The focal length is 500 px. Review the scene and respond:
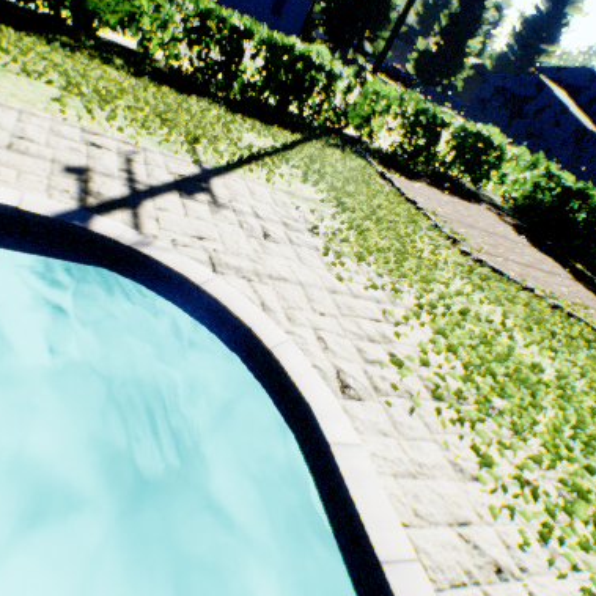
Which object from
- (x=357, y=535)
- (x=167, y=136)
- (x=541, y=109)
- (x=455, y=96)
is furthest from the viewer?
(x=455, y=96)

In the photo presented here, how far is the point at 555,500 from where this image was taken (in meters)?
4.70

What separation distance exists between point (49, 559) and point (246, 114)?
8.97 meters

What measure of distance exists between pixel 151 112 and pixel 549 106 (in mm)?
50538

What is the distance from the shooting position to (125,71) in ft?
30.9

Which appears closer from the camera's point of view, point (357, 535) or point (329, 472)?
point (357, 535)

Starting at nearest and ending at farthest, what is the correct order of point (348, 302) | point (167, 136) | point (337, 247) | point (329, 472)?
point (329, 472)
point (348, 302)
point (337, 247)
point (167, 136)

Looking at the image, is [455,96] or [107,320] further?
[455,96]

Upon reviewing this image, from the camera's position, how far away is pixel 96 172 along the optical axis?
560 centimetres

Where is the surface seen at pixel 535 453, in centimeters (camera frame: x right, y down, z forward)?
(222, 143, 510)

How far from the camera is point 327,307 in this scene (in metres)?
5.58

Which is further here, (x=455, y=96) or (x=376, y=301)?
(x=455, y=96)

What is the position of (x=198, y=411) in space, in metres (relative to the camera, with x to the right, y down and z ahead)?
(-1.02, 1.12, 5.20)

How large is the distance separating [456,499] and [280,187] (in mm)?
5422

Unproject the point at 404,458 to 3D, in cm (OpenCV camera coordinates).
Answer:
(82, 123, 418)

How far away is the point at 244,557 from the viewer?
185 inches

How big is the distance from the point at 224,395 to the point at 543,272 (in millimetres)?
9028

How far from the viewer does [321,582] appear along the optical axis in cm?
378

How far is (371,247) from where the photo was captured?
7418 millimetres

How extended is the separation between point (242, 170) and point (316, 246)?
2115mm

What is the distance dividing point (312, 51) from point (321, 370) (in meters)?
9.86

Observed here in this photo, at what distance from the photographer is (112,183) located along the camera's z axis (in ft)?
18.2

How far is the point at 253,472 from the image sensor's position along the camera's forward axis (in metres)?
4.71
